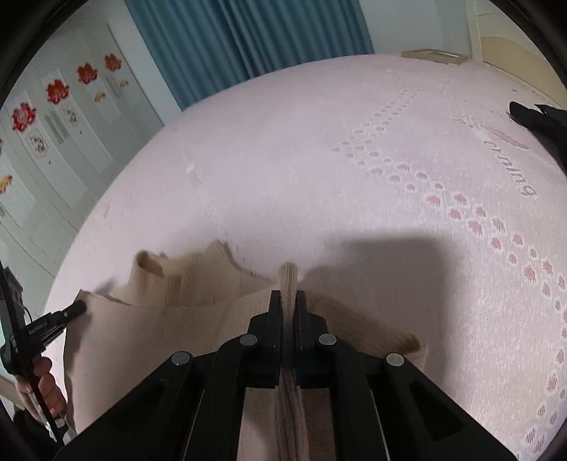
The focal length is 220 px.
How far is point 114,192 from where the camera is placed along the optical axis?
60.8 centimetres

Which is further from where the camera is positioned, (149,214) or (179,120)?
(179,120)

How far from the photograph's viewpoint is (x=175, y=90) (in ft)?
5.302

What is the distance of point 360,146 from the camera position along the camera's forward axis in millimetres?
275

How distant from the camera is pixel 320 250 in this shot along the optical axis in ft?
0.639

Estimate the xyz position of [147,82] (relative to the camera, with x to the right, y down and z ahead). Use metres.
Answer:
(-1.540, -1.751, 1.544)

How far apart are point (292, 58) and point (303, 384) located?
2104mm

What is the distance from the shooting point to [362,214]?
0.204 metres

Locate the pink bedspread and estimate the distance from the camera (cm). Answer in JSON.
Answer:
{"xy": [318, 170], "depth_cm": 26.7}

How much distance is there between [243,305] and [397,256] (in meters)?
0.131

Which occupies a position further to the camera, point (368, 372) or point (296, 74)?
point (296, 74)

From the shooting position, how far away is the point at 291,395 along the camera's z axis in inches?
3.68

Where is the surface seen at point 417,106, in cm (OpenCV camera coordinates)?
(25.9, -27.1, 31.9)

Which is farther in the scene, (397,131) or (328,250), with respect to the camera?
(397,131)

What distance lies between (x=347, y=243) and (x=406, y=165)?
135 millimetres

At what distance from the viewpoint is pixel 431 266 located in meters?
0.151

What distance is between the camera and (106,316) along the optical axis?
8.34 inches

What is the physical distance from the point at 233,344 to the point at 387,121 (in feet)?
1.264
